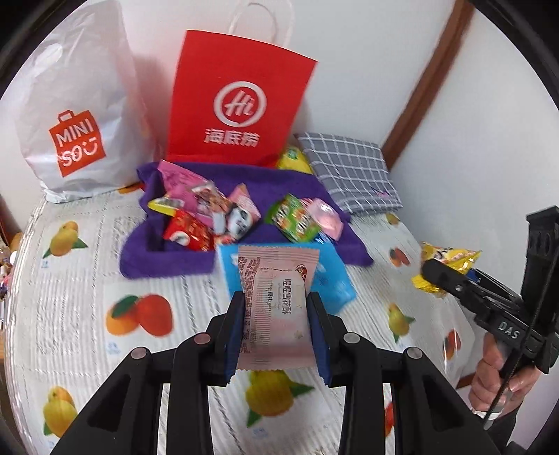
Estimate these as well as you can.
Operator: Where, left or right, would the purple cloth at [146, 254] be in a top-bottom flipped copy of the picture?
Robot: left
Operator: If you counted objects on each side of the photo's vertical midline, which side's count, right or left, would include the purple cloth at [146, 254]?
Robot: left
